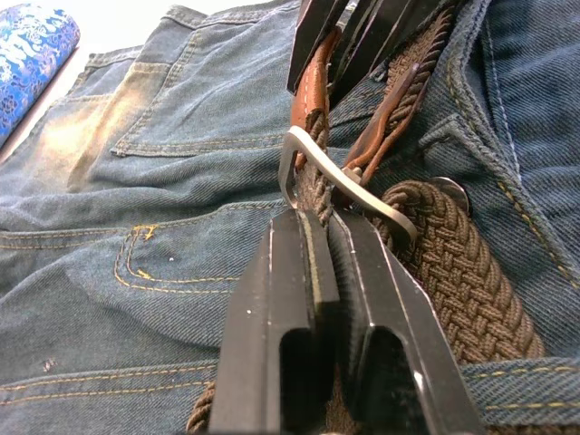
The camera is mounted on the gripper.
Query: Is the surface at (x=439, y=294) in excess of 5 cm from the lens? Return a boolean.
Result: true
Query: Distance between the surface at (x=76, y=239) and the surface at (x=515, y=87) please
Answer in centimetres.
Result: 22.1
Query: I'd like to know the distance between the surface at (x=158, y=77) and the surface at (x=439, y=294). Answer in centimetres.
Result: 28.5
